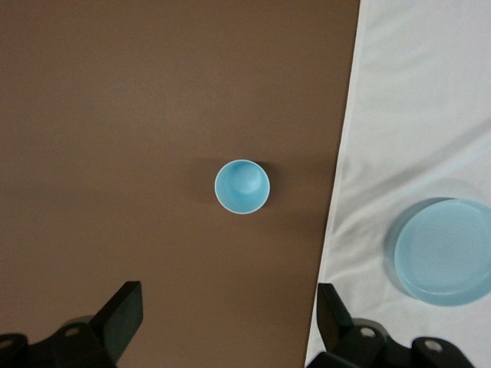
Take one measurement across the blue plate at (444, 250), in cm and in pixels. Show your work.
Actual size ~ 18.6 cm
Edge pixels: (439, 199), (439, 305)
Size in the image = 305 - 199 = 106 px
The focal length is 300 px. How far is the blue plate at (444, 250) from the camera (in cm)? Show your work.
Distance = focal length * actual size / size in the image = 300 * 18.6 / 106 = 52.6 cm
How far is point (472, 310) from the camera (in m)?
0.514
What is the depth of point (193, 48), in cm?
46.6
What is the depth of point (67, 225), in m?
0.527
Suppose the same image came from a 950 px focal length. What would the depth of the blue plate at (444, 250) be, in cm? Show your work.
Distance = focal length * actual size / size in the image = 950 * 18.6 / 106 = 166.7 cm
